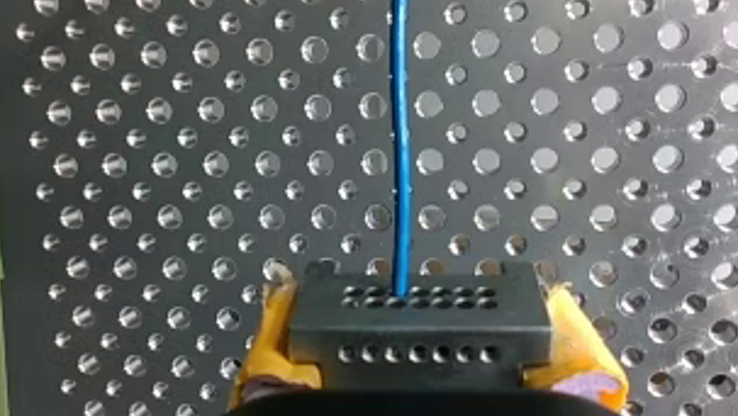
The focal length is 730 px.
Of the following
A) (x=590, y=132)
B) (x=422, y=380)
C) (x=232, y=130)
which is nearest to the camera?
(x=422, y=380)

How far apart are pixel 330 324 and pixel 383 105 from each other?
0.509 ft

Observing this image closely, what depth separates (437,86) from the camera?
253 mm

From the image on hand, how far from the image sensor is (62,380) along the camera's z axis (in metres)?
0.306

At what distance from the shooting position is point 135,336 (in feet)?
0.968

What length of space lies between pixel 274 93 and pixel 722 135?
15.4 cm

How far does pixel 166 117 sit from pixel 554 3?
0.144 metres

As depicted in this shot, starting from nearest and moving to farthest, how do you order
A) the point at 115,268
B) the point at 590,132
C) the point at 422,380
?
the point at 422,380 → the point at 590,132 → the point at 115,268

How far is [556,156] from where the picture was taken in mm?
250

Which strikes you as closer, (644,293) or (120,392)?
(644,293)

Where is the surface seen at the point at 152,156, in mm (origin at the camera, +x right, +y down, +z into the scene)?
(-81, -19, 279)

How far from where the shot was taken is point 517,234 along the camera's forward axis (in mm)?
257

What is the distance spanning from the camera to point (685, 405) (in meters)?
0.257

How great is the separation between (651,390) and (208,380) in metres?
0.168

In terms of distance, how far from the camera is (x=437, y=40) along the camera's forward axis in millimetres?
250

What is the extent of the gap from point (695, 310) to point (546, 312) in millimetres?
164

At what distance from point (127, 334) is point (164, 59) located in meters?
0.109

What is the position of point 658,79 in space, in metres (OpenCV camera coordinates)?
(0.095, -0.042, 0.238)

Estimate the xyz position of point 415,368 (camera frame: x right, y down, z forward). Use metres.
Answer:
(0.007, 0.025, 0.112)

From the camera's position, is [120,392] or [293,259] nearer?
[293,259]

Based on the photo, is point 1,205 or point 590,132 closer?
point 590,132

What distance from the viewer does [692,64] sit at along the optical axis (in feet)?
0.770

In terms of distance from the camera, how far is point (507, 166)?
0.253 metres
